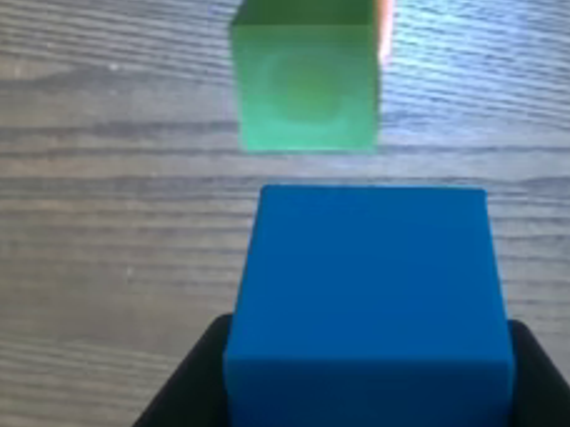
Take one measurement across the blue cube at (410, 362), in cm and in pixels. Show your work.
True size ≈ 2.6 cm
Edge pixels: (226, 360), (513, 364)
Apparent size = √((513 − 226)² + (364 − 360)²) = 287 px
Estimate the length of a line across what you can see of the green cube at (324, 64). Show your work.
True size ≈ 2.6 cm
Edge pixels: (236, 67), (379, 63)
Apparent size = √((379 − 236)² + (67 − 63)²) = 143 px
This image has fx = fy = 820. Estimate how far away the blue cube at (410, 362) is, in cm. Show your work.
Distance = focal length × true size ÷ apparent size = 820 × 2.6 ÷ 287 = 7.4 cm
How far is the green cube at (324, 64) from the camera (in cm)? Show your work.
Distance = focal length × true size ÷ apparent size = 820 × 2.6 ÷ 143 = 14.9 cm
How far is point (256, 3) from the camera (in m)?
0.157
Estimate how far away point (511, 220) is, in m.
0.282
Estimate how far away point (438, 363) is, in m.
0.073
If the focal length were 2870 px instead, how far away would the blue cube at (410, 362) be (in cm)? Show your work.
Distance = focal length × true size ÷ apparent size = 2870 × 2.6 ÷ 287 = 26.0 cm
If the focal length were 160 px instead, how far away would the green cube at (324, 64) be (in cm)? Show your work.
Distance = focal length × true size ÷ apparent size = 160 × 2.6 ÷ 143 = 2.9 cm
